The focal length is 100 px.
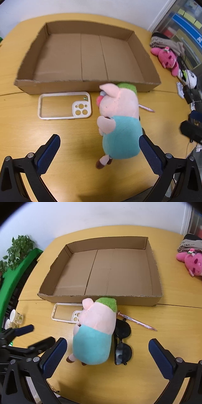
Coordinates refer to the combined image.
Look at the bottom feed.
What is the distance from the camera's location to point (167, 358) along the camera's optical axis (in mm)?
59

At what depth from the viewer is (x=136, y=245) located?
0.421 metres

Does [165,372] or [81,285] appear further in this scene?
[81,285]

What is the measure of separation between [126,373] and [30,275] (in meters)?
0.800

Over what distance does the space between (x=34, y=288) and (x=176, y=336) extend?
0.695 metres

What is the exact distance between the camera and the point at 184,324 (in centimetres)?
22.7

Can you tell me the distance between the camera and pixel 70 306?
1.140 ft

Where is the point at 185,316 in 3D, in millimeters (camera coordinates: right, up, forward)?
(288, -40, 236)

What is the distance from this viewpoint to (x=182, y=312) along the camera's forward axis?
245mm

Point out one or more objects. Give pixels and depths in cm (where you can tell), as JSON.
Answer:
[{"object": "white wall", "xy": [106, 214]}, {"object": "leafy plant", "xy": [17, 250]}, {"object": "pink pen", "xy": [136, 321], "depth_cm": 27.3}, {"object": "pink plush toy", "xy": [198, 266]}, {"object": "wooden table", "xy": [178, 326], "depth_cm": 23.2}, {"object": "pig toy", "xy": [97, 333], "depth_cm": 21.0}]

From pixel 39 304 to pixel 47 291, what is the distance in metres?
0.085

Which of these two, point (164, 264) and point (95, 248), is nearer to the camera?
point (164, 264)

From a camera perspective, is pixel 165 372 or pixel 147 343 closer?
pixel 165 372

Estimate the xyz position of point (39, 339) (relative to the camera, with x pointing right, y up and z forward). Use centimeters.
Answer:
(-25.5, -14.2, 32.0)

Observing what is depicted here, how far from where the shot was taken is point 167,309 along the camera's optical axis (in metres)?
0.266

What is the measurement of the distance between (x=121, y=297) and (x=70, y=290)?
0.217 metres

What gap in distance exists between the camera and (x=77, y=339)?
205 millimetres

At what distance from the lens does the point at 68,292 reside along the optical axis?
0.378 m
